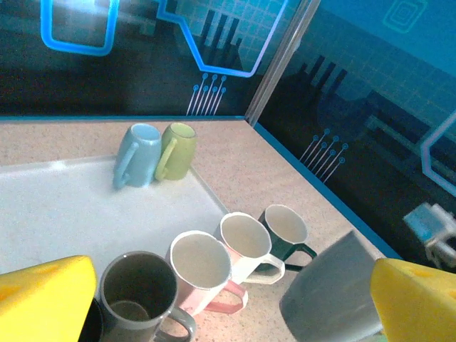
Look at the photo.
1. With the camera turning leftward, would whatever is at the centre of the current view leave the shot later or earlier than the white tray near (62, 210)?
earlier
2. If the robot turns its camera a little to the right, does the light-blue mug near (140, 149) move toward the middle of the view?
no
